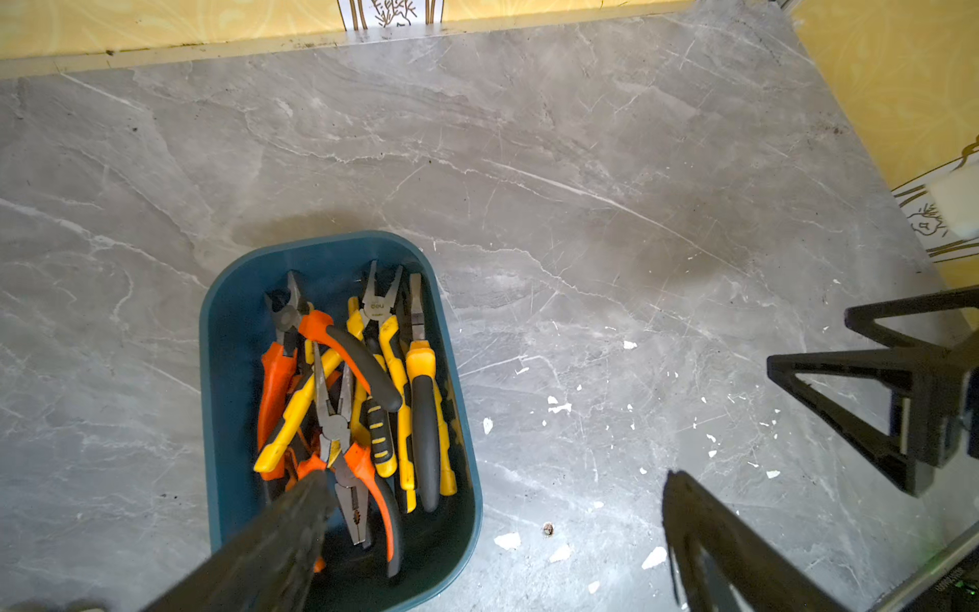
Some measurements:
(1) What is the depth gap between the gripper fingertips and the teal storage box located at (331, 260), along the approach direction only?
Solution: Around 20.6 cm.
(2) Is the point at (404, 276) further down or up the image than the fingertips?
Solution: Up.
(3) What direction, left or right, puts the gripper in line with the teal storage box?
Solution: Left.
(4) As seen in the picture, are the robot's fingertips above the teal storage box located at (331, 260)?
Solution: No.
